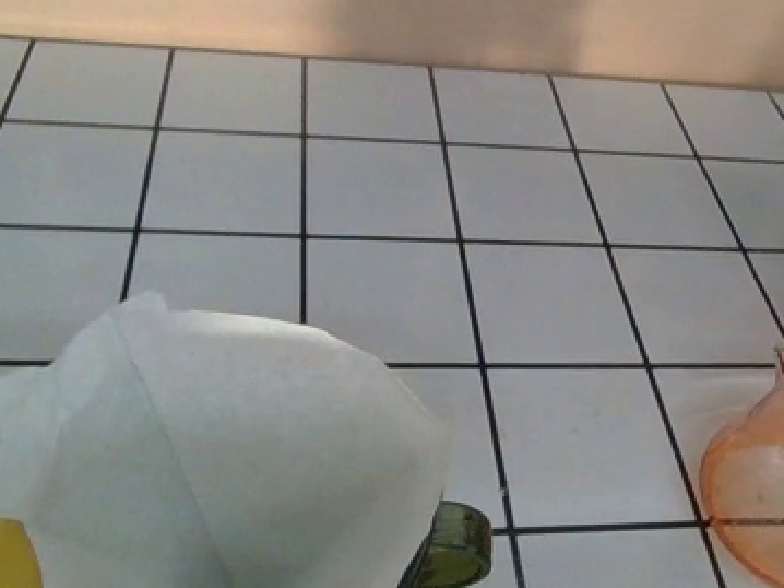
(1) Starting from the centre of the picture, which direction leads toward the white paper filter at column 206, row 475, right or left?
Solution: Left.
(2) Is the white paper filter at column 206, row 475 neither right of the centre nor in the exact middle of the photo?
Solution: Yes.
